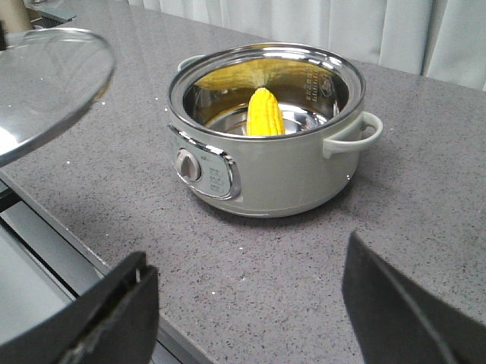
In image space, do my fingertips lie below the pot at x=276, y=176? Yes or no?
Yes.
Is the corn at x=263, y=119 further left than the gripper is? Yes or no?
No.
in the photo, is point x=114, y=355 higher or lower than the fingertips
Lower.
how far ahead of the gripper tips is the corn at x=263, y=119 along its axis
Roughly 37.3 cm.
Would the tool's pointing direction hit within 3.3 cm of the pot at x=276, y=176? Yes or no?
No.
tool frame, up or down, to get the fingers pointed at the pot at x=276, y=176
Down.
